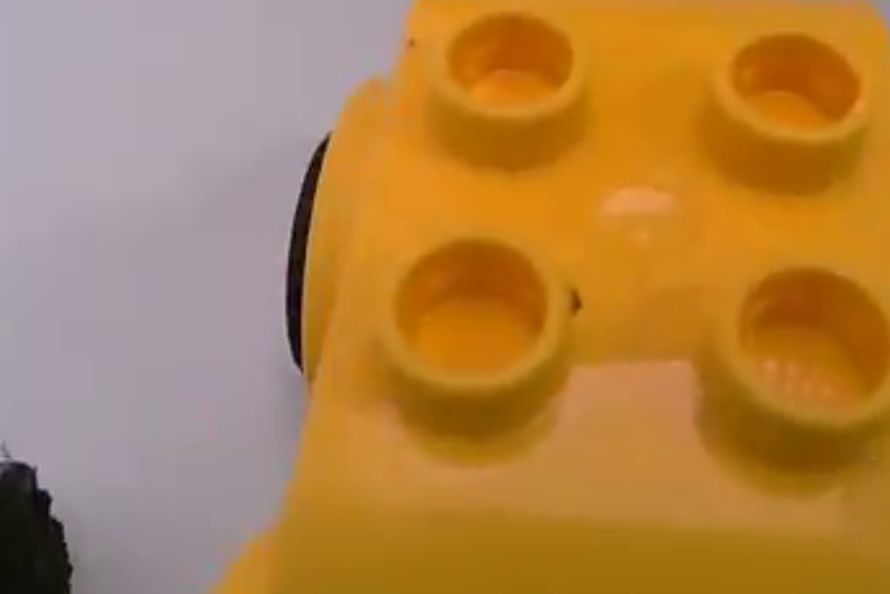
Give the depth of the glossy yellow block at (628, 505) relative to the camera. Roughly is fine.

approximately 0.05 metres

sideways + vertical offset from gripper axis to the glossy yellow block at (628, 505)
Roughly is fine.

right by 0.00 metres and up by 0.03 metres

